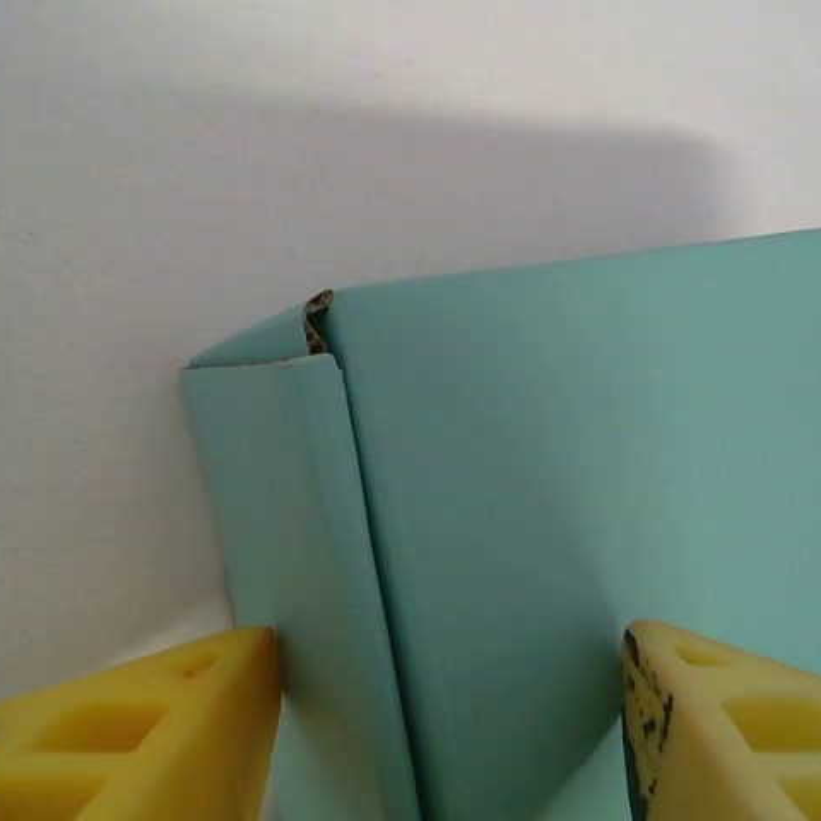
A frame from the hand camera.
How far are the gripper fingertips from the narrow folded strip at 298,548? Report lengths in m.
0.029 meters
